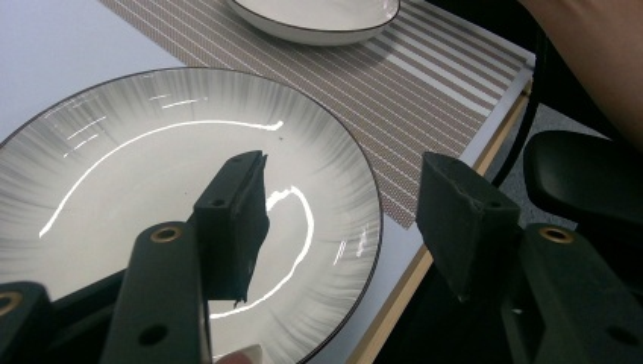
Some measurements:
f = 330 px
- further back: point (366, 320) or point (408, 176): point (408, 176)
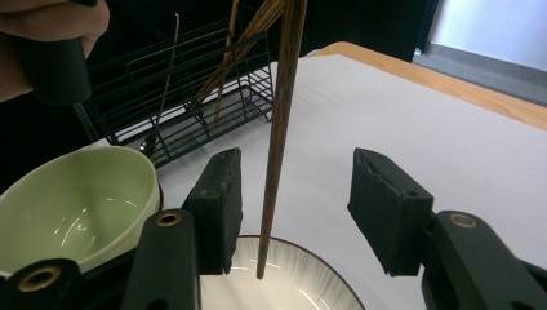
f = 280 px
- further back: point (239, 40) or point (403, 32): point (403, 32)
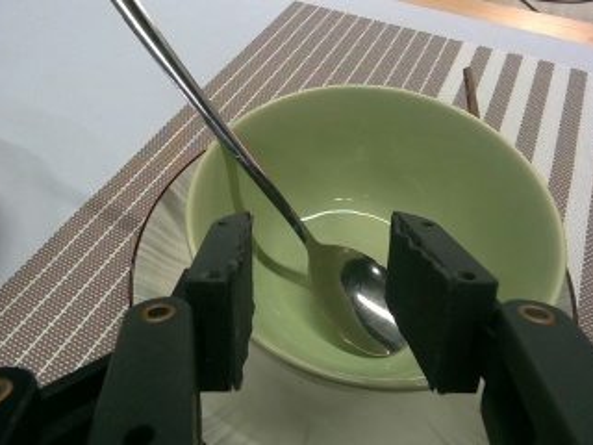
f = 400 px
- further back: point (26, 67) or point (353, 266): point (26, 67)
